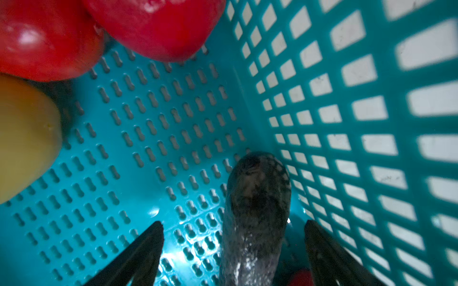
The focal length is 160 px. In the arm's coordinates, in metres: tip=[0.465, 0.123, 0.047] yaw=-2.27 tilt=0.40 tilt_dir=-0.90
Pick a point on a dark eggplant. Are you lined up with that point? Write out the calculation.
Dark eggplant: at (257, 198)
Going straight down, the gripper lands at: (233, 230)
Offset right in the image ~ 0.011 m
Offset up in the image ~ 0.022 m
Image right, in the arm's axes = (cos(yaw), sin(yaw)) = (cos(-2.27), sin(-2.27)) = (-0.644, -0.765)
Image up, in the arm's axes = (-sin(yaw), cos(yaw)) = (0.765, -0.644)
Move = offset right * image right + offset up * image up = 0.011 * (-0.644, -0.765) + 0.022 * (0.765, -0.644) = (0.010, -0.023) m
Goal = tip + move = (0.465, 0.123) + (0.010, -0.023) = (0.475, 0.100) m
Length of the move = sqrt(0.010**2 + (-0.023)**2) = 0.025 m
Lined up (within 0.02 m)? 0.025 >= 0.02, so no
